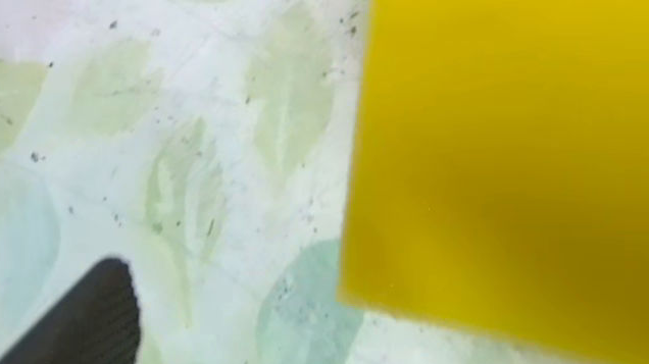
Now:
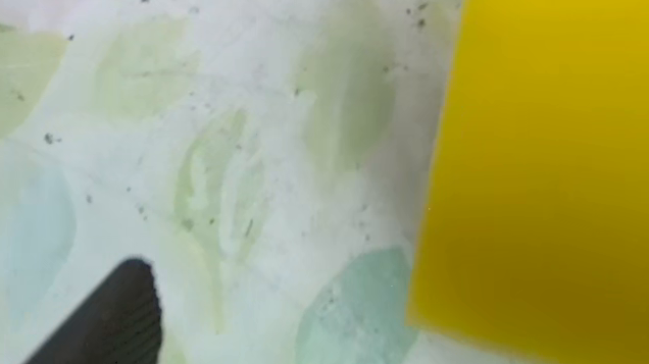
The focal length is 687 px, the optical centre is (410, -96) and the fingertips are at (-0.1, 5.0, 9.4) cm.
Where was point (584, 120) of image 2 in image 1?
[476, 105]
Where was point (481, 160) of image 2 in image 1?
[399, 151]
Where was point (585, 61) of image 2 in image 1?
[473, 51]
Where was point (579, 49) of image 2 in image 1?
[467, 41]
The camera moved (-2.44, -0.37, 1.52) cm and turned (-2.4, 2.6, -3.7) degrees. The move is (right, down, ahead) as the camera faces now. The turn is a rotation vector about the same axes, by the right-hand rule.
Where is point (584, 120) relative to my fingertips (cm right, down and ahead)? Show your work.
In image 1: (476, 105)
Lens distortion: small
Corrected for the turn = (476, 105) rotated by (2.4, -2.6, 3.7) degrees = (432, 76)
Parallax in x = 432 − 584 = -152 px
Pixels from centre = 432 − 410 = 22 px
Depth = (focal length × move right − pixels from centre × move ahead) ÷ parallax = (687 × (-2.44) − 22 × 1.52) ÷ (-152) = (-1676.28 − 33.44) ÷ (-152) = -1709.72 ÷ (-152) = 11.2 cm
Right of the camera ≈ 2.8 cm
Down from the camera ≈ 3.3 cm
From the fingertips = (right, down, depth) − fingertips = (2.8, 3.3, 11.2) − (-0.1, 5.0, 9.4) = (2.9, -1.7, 1.8) cm
Between the fingers? no
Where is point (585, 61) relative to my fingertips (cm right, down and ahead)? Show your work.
In image 1: (473, 51)
Lens distortion: small
Corrected for the turn = (473, 51) rotated by (2.4, -2.6, 3.7) degrees = (433, 24)
Parallax in x = 433 − 585 = -152 px
Pixels from centre = 433 − 410 = 23 px
Depth = (focal length × move right − pixels from centre × move ahead) ÷ parallax = (687 × (-2.44) − 23 × 1.52) ÷ (-152) = (-1676.28 − 34.96) ÷ (-152) = -1711.24 ÷ (-152) = 11.3 cm
Right of the camera ≈ 2.9 cm
Down from the camera ≈ 2.4 cm
From the fingertips = (right, down, depth) − fingertips = (2.9, 2.4, 11.3) − (-0.1, 5.0, 9.4) = (3.0, -2.6, 1.9) cm
Between the fingers? no
